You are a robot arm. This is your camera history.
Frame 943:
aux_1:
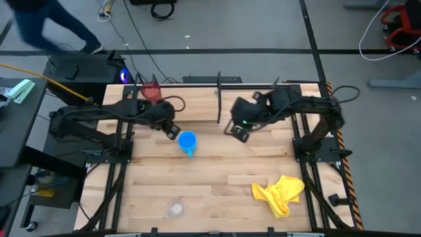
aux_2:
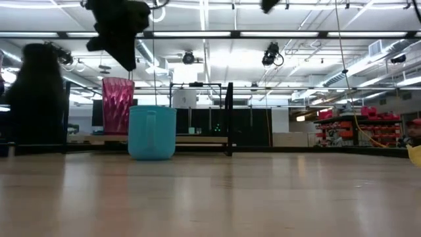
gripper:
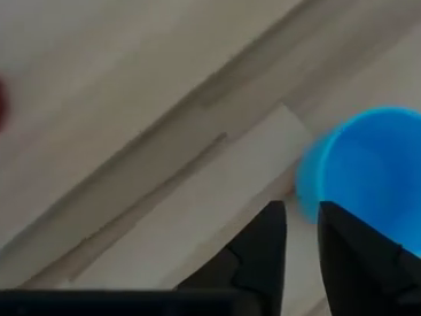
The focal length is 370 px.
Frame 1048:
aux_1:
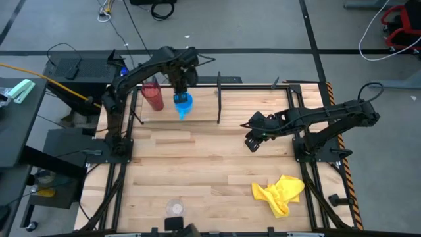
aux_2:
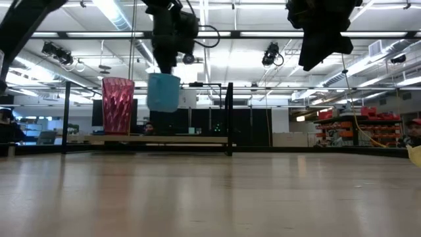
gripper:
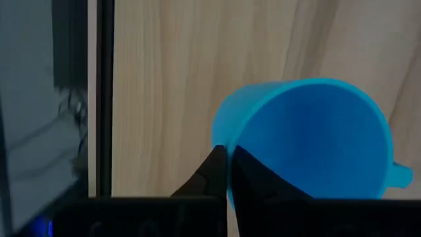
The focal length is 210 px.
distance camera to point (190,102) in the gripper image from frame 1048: 0.25 metres.
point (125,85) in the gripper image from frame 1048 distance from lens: 0.25 metres.
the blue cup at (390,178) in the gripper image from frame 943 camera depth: 0.26 metres.
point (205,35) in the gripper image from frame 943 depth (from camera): 0.25 metres.
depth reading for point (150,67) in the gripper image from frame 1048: 0.24 metres.
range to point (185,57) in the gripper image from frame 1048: 0.24 metres.
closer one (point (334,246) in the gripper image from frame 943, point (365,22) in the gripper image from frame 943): Point (334,246) in the gripper image from frame 943.
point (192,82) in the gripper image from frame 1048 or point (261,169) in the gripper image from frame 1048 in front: Point (261,169) in the gripper image from frame 1048.
